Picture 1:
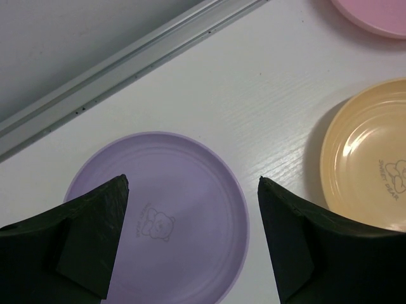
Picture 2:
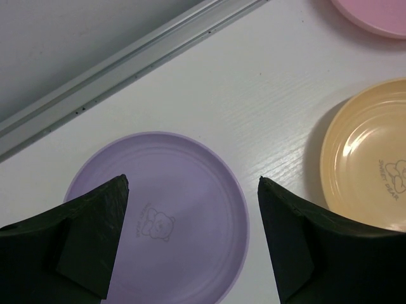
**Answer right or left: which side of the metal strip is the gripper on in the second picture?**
right

